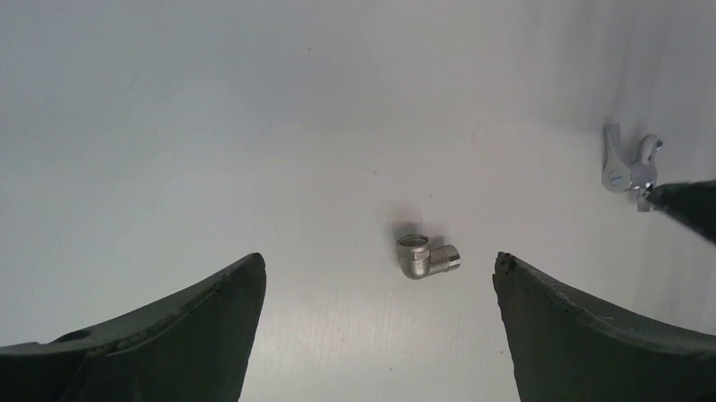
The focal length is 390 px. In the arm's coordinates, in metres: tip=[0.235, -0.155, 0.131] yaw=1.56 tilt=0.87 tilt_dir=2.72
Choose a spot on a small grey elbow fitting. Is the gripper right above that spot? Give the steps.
Small grey elbow fitting: pixel (425, 263)
Spot straight below the gripper: (301, 226)
Error right in the picture ≈ 0.085 m
Error up in the picture ≈ -0.028 m
Picture right, in the arm's axes = (cos(yaw), sin(yaw)) = (cos(1.56), sin(1.56)) = (0.011, 1.000)
Picture up, in the arm's axes = (-sin(yaw), cos(yaw)) = (-1.000, 0.011)
Move = error right · picture right + error up · picture up = 0.085 · (0.011, 1.000) + (-0.028) · (-1.000, 0.011) = (0.029, 0.085) m
Goal = tip + move = (0.235, -0.155) + (0.029, 0.085) = (0.264, -0.070) m
Distance to move = √(0.029² + 0.085²) = 0.090 m
Lined up (within 0.02 m)? 0.090 ≥ 0.02, so no
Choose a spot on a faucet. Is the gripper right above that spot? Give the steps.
Faucet: pixel (629, 174)
Spot straight below the gripper: (301, 226)
Error right in the picture ≈ 0.316 m
Error up in the picture ≈ 0.036 m
Picture right, in the arm's axes = (cos(yaw), sin(yaw)) = (cos(1.56), sin(1.56)) = (0.011, 1.000)
Picture up, in the arm's axes = (-sin(yaw), cos(yaw)) = (-1.000, 0.011)
Move = error right · picture right + error up · picture up = 0.316 · (0.011, 1.000) + 0.036 · (-1.000, 0.011) = (-0.033, 0.316) m
Goal = tip + move = (0.235, -0.155) + (-0.033, 0.316) = (0.202, 0.161) m
Distance to move = √((-0.033)² + 0.316²) = 0.318 m
Lined up (within 0.02 m)? 0.318 ≥ 0.02, so no
